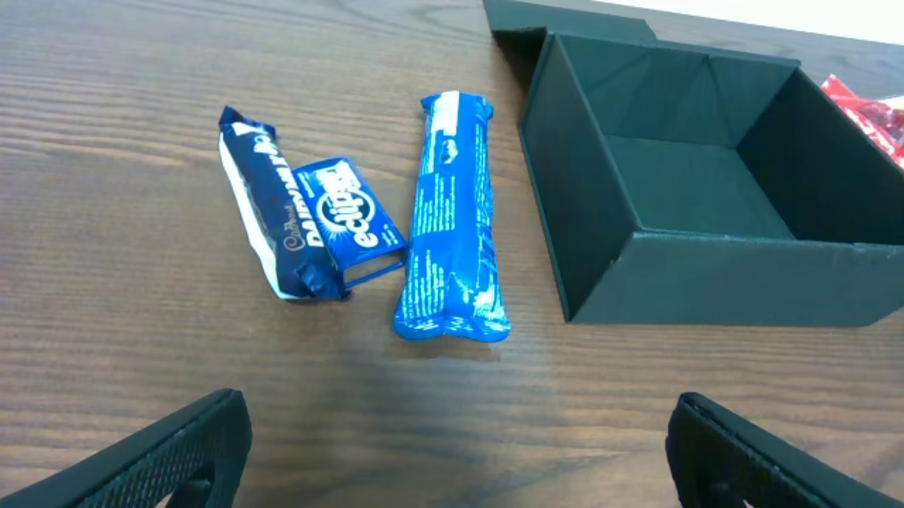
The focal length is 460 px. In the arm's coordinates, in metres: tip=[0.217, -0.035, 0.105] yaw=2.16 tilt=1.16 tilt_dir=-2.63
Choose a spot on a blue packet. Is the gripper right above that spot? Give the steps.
Blue packet: at (449, 302)
Spot straight below the gripper: below the image
Gap right in the image ≈ 0.013 m
Gap up in the image ≈ 0.088 m
Image right, in the arm's axes = (cos(yaw), sin(yaw)) = (cos(2.16), sin(2.16)) = (-0.556, 0.831)
Image up, in the arm's axes = (-sin(yaw), cos(yaw)) = (-0.831, -0.556)
Move = gap right * image right + gap up * image up = 0.013 * (-0.556, 0.831) + 0.088 * (-0.831, -0.556) = (-0.080, -0.038) m
Goal = tip + move = (0.217, -0.035) + (-0.080, -0.038) = (0.137, -0.073) m
Length of the move = sqrt((-0.080)^2 + (-0.038)^2) = 0.089 m
Lined up (within 0.02 m)? 0.089 >= 0.02, so no
